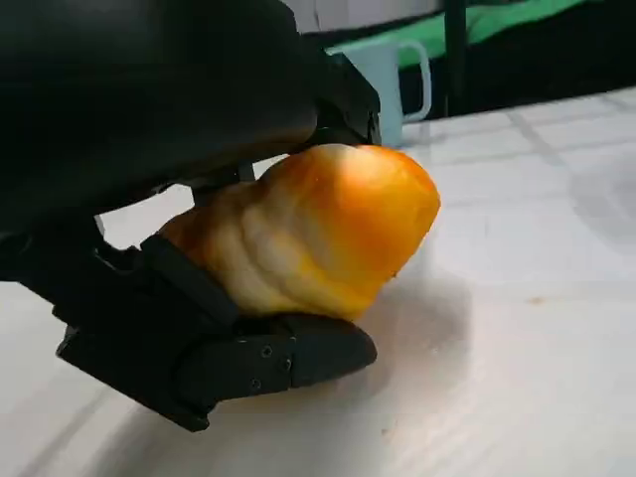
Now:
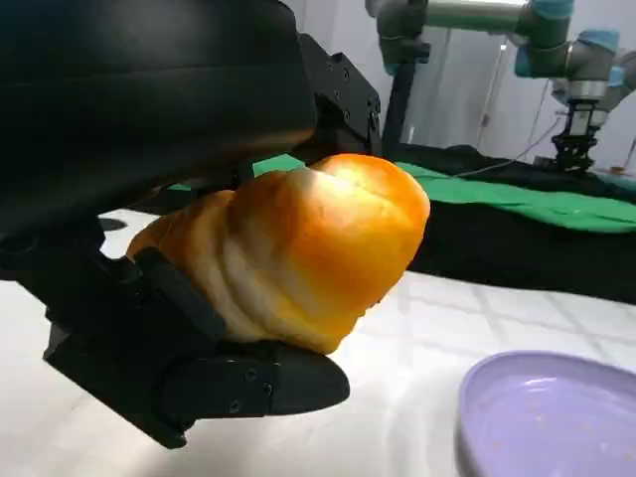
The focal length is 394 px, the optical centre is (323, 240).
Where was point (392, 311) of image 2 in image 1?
[519, 139]
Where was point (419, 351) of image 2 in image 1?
[572, 156]
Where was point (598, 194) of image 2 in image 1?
out of view
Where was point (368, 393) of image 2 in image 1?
[534, 197]
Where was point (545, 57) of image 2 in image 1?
out of view
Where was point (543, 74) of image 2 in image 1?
out of view
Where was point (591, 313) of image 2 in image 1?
out of view
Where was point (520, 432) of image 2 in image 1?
out of view
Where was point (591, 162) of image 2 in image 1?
out of view
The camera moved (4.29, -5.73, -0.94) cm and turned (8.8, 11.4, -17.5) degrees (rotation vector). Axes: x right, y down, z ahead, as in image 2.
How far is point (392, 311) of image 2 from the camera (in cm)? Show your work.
Match in image 1: (519, 139)
Lens distortion: small
With the camera's turn undone = (519, 139) rotated by (-8.8, -11.4, 17.5) degrees = (438, 252)
Disparity in y = 252 - 311 = -59 px
Pixels from centre = 252 - 240 = 12 px
Depth = (focal length × move down - pixels from centre × move ahead) / disparity = (394 × (-5.73) - 12 × (-0.94)) / (-59) = (-2257.62 - (-11.28)) / (-59) = -2246.34 / (-59) = 38.1 cm
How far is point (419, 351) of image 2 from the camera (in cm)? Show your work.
Match in image 1: (572, 156)
Lens distortion: small
With the camera's turn undone = (572, 156) rotated by (-8.8, -11.4, 17.5) degrees = (476, 281)
Disparity in y = 281 - 351 = -70 px
Pixels from centre = 281 - 240 = 41 px
Depth = (focal length × move down - pixels from centre × move ahead) / disparity = (394 × (-5.73) - 41 × (-0.94)) / (-70) = (-2257.62 - (-38.54)) / (-70) = -2219.08 / (-70) = 31.7 cm
